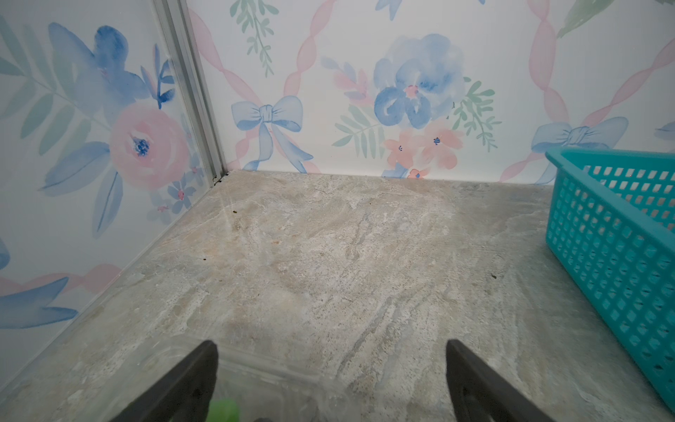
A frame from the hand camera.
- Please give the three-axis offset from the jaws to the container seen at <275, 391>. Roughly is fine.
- Left 0.04 m; down 0.10 m; forward 0.04 m
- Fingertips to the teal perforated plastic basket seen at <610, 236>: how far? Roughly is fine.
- 0.25 m
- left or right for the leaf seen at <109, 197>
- Left
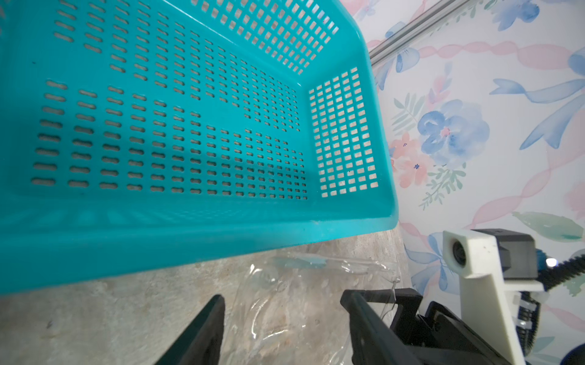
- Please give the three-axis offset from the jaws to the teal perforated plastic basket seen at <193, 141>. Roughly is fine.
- Left 0.09 m; up 0.03 m; forward 0.13 m
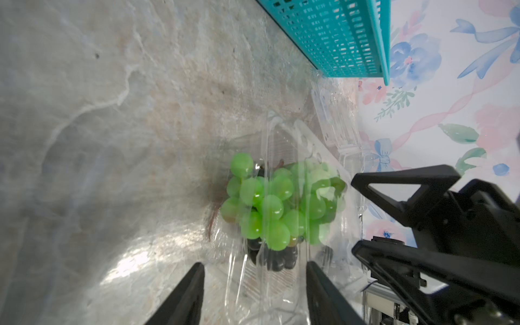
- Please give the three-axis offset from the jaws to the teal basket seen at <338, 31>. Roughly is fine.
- Right 0.10 m; up 0.12 m; forward 0.20 m
